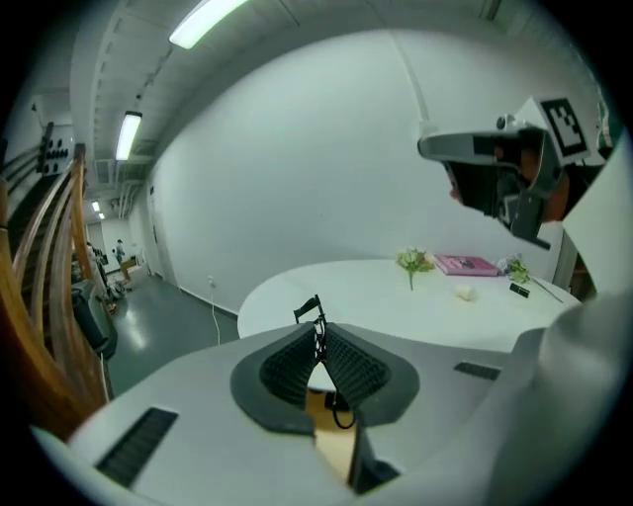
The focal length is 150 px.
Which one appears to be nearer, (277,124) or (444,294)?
(444,294)

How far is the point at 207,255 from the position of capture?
1.222 metres

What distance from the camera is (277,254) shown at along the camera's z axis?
0.902 m

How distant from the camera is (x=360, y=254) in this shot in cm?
71.4

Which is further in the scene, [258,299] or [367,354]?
[258,299]

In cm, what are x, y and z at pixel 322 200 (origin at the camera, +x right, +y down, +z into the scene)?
(3.1, -25.8, 71.4)

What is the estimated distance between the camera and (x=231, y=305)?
1.270 meters

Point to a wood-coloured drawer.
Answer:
[332, 442]

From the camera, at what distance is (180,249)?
1446 mm

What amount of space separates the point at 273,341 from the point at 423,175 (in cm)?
76.0

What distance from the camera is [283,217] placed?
821mm

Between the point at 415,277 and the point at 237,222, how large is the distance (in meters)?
1.076

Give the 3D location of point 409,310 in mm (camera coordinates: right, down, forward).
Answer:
(226, 143, 313)

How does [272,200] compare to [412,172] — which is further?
[272,200]

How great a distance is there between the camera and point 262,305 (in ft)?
1.235

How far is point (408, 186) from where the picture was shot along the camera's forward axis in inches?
21.87

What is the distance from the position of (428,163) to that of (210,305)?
221.0 cm

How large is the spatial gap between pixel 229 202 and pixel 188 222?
0.755 m

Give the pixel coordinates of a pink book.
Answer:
[466, 265]
